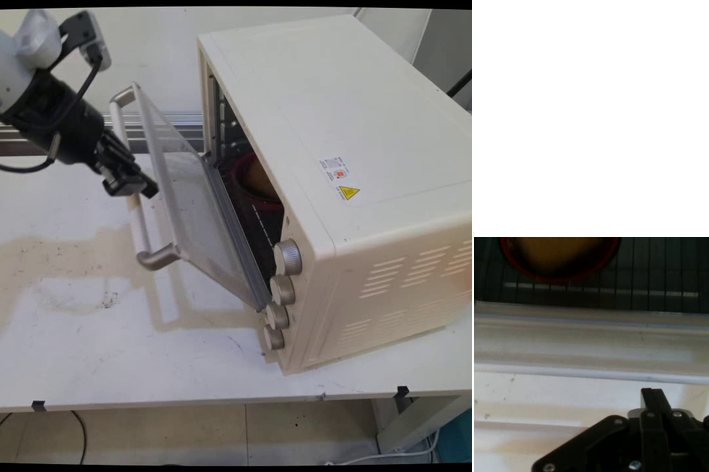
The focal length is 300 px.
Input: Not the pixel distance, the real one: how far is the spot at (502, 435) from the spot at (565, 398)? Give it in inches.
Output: roughly 3.8 in
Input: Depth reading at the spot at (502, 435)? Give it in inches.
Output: About 15.9 in from the camera.
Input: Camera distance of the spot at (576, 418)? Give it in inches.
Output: It's 16.1 in away.
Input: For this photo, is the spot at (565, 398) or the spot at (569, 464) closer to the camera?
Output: The spot at (569, 464), I think.
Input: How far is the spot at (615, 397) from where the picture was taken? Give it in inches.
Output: It's about 16.4 in away.
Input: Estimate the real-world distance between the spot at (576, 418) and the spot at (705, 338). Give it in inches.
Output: Straight line: 8.4 in.
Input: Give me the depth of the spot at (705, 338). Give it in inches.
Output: Roughly 16.5 in from the viewpoint.
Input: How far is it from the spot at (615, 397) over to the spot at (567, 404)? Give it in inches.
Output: That's roughly 2.7 in.
